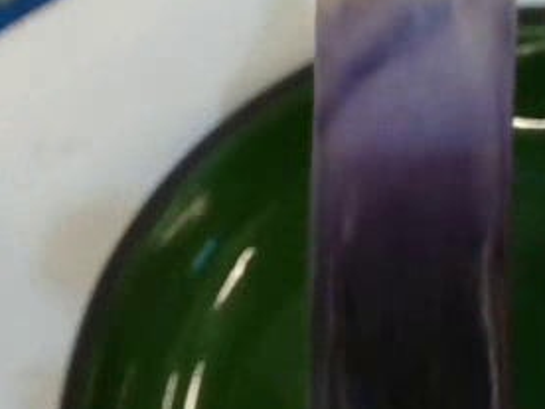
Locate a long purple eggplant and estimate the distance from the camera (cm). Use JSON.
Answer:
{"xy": [413, 291], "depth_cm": 14.7}

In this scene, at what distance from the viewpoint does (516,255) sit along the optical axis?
30.3 centimetres

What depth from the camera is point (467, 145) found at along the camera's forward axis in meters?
0.148

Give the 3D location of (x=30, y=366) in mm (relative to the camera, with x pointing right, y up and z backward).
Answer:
(-64, -43, -309)

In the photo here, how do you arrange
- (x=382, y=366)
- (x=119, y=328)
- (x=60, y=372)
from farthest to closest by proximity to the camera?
1. (x=60, y=372)
2. (x=119, y=328)
3. (x=382, y=366)

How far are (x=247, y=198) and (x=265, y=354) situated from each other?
0.040 meters

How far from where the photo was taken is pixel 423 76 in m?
0.147

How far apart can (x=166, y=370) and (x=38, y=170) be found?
69mm

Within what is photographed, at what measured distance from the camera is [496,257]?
149 mm

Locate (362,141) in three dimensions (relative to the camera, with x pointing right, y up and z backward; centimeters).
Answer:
(1.1, 0.8, -14.9)

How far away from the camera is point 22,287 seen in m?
0.314

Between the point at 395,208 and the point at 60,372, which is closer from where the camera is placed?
the point at 395,208

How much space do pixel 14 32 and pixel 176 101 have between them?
1.97 inches

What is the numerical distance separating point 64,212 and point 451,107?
0.188 metres

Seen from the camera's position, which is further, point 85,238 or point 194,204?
point 85,238

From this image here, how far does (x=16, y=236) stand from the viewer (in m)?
0.318

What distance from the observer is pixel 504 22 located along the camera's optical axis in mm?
150

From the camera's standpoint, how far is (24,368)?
0.309m
